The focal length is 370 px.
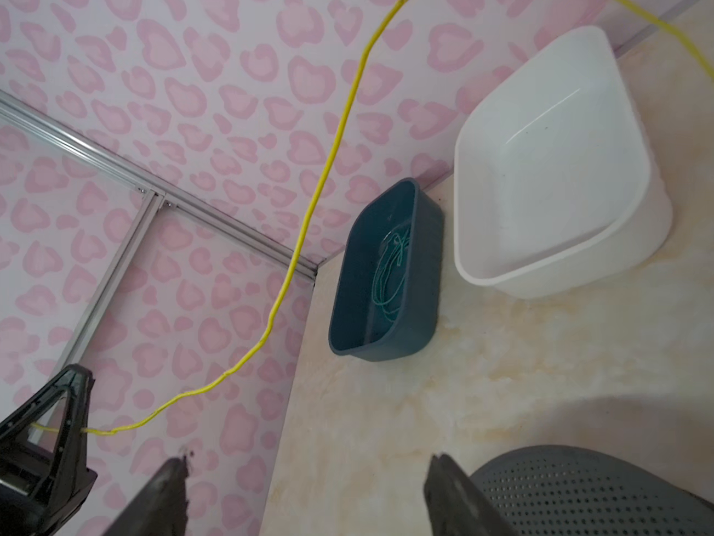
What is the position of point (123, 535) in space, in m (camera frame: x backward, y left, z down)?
(-0.063, 0.043, 0.046)

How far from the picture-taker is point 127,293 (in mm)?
668

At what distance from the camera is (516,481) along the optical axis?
0.258 metres

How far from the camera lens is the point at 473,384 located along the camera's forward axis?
1.307ft

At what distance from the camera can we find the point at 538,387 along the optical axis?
345mm

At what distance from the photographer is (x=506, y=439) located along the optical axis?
0.348m

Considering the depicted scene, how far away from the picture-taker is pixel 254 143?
0.636 m

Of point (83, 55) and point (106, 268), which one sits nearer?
point (83, 55)

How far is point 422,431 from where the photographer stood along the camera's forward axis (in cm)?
42.5

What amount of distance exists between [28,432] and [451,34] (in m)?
0.553

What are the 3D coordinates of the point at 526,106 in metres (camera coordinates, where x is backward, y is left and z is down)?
(-0.465, -0.193, -0.178)

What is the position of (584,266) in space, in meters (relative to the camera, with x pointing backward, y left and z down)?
(-0.319, -0.175, -0.001)

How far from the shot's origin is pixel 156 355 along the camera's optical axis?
66.7cm

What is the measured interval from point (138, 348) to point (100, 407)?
0.112 m

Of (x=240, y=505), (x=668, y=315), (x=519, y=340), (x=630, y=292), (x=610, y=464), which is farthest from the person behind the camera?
(x=240, y=505)

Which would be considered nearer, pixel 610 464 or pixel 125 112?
pixel 610 464

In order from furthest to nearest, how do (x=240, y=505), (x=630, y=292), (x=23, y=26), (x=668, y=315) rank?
(x=240, y=505) > (x=23, y=26) > (x=630, y=292) > (x=668, y=315)

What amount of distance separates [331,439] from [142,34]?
0.630 meters

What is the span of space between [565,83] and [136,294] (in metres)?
0.742

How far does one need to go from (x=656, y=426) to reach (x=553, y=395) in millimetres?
68

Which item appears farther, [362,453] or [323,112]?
[323,112]

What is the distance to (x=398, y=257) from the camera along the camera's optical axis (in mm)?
598

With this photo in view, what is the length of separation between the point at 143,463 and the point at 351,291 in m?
0.467
